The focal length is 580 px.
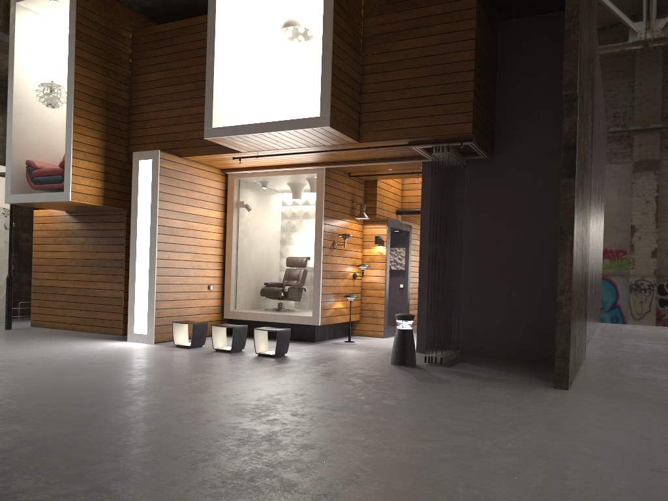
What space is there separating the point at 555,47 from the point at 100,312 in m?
8.61

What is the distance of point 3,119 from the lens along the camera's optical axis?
1258 cm

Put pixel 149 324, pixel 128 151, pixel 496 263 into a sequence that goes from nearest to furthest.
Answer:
pixel 496 263
pixel 149 324
pixel 128 151

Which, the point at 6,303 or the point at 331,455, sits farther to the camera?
the point at 6,303

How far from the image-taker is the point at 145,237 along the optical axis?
9.28m

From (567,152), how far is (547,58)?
2737mm

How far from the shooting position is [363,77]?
813 centimetres

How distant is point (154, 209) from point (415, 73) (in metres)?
4.50

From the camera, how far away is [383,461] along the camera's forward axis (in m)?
3.69

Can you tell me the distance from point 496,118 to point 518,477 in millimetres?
6492

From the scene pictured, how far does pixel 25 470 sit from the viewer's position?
3326mm

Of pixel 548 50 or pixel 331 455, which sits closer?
pixel 331 455

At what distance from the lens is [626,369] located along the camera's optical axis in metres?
8.06

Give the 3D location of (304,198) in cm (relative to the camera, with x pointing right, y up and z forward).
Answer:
(-61, 166, 1189)

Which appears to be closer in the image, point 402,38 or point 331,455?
point 331,455

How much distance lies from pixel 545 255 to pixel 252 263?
18.0ft

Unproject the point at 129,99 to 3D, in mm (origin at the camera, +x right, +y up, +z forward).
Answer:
(-3579, 3149, 10113)

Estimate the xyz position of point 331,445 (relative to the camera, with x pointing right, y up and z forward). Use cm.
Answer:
(-2, -115, 401)

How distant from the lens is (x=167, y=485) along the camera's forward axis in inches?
124

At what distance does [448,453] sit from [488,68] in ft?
20.1

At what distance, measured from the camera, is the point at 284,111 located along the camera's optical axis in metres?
9.63

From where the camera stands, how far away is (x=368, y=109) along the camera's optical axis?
8090 mm

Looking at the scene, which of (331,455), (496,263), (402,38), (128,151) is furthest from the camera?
(128,151)
